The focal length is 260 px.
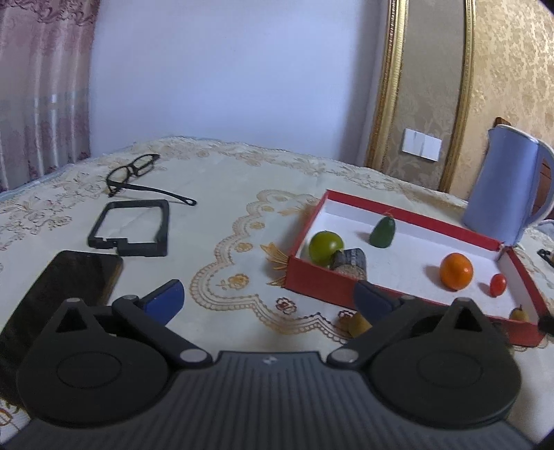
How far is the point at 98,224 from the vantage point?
256 millimetres

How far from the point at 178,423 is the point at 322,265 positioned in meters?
0.215

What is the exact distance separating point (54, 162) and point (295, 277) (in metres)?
1.184

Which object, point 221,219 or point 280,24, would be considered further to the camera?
point 280,24

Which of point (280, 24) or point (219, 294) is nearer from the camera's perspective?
point (219, 294)

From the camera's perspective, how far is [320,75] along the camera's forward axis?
844mm

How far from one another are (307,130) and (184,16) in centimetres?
69.9

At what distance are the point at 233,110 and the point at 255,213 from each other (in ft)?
2.354

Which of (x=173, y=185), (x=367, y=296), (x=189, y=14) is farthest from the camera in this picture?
(x=189, y=14)

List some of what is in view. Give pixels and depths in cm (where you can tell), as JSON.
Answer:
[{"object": "red tray", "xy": [322, 282], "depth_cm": 20.1}, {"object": "small red tomato", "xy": [498, 285]}, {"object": "orange fruit", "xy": [455, 271], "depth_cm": 22.2}, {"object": "green fruit", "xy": [324, 248], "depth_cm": 24.0}, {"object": "cream tablecloth", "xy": [225, 215], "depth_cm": 32.7}, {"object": "pale blue kettle", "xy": [502, 194]}]

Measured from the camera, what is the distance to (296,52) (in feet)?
2.660

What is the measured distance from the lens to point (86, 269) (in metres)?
0.182

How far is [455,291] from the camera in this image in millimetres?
229

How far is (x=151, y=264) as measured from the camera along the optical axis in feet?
0.728

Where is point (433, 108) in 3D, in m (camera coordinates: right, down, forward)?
(0.618, -0.416, 0.767)

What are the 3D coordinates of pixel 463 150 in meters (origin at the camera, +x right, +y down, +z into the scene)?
(0.820, -0.289, 0.835)

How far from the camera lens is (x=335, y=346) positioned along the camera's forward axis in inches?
6.60

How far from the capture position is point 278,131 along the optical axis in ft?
3.107
